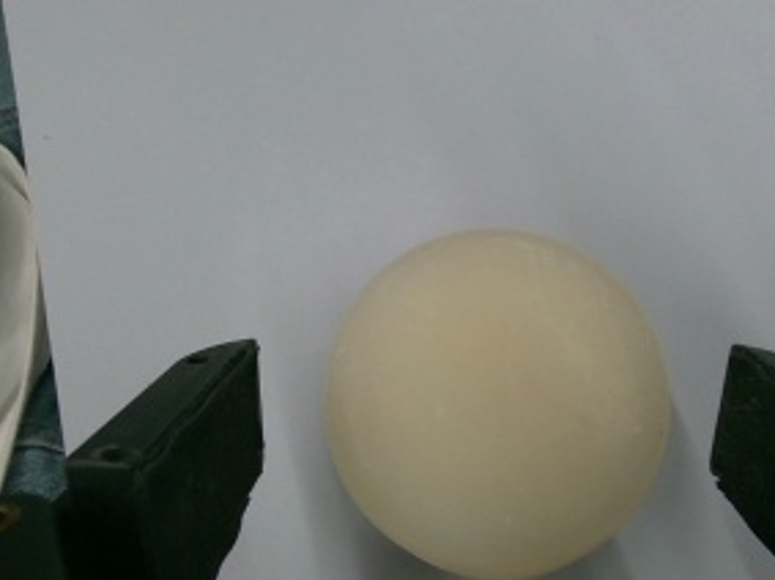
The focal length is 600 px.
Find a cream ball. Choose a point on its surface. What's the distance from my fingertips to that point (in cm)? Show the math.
Where the fingertips would meet: at (476, 362), depth: about 11.2 cm
Cream ball: at (499, 398), depth: about 10.8 cm
Ahead = object depth - fingertip depth = 10.8 - 11.2 = -0.4 cm
Right of the fingertips: about 0.4 cm
Down from the fingertips: about 0.6 cm
Distance = sqrt(ahead^2 + right^2 + down^2) = sqrt((-0.4)^2 + 0.4^2 + 0.6^2) = 0.8 cm
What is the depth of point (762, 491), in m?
0.081
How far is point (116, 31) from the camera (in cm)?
17.9
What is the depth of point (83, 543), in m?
0.063
